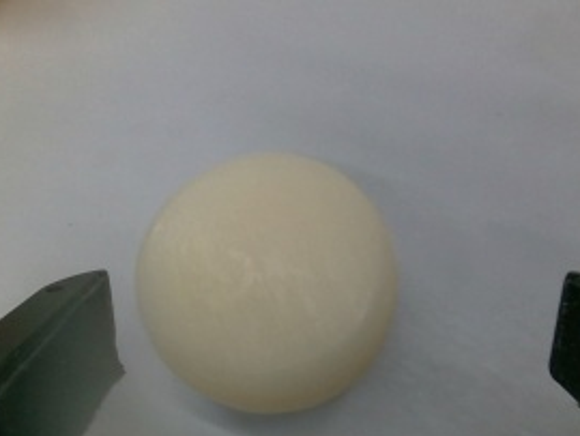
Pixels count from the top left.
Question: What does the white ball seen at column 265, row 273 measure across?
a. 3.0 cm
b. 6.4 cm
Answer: b.

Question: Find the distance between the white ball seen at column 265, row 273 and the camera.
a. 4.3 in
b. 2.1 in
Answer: a.

